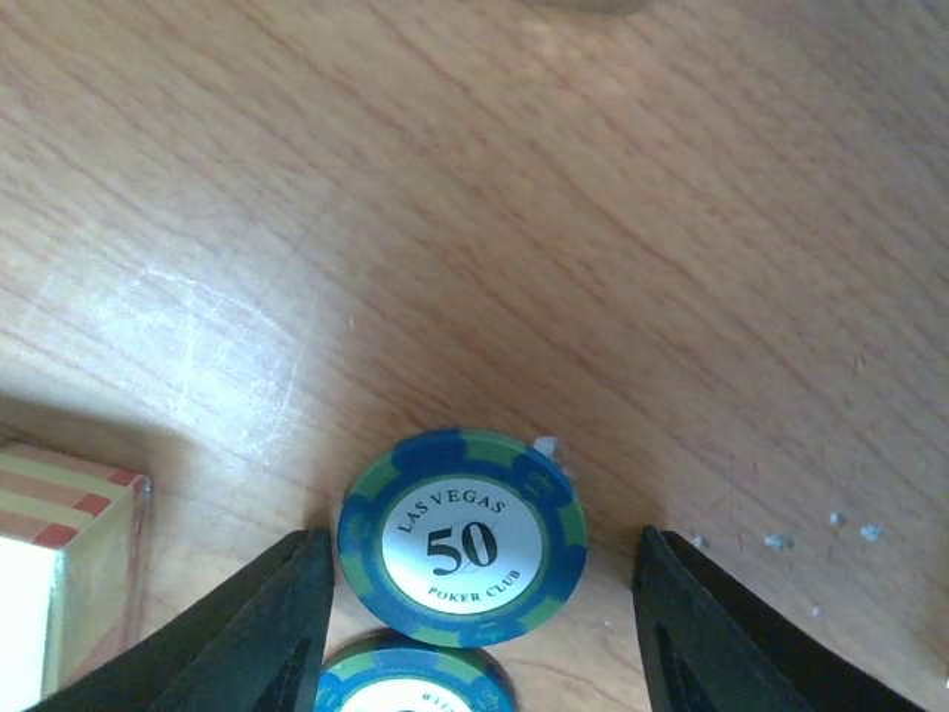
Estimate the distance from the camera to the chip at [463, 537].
about 3.6 inches
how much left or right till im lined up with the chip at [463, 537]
left 0.1 inches
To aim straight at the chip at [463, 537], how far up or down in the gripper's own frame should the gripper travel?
up 0.2 inches
